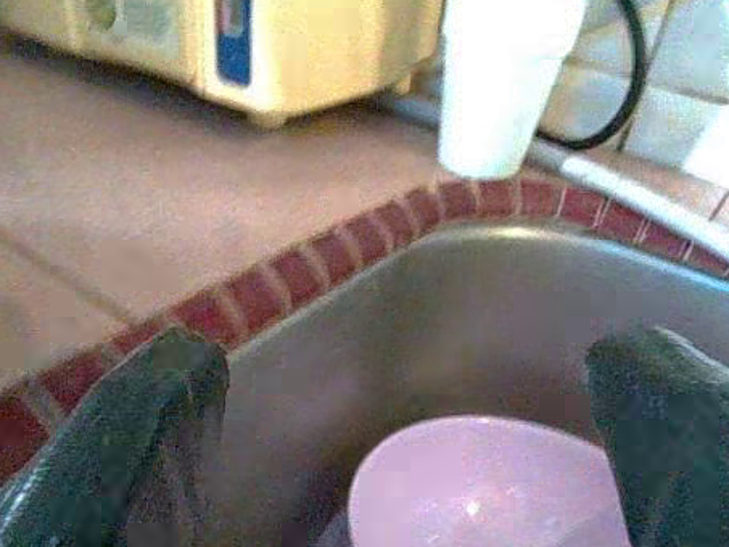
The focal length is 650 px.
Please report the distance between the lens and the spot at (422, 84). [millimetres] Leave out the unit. 360
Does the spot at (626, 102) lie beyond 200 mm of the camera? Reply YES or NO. YES
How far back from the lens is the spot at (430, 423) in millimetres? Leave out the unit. 247
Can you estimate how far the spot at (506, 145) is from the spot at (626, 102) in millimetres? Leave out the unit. 74
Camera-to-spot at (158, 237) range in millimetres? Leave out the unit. 209
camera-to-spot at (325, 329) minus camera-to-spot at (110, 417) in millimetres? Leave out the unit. 151
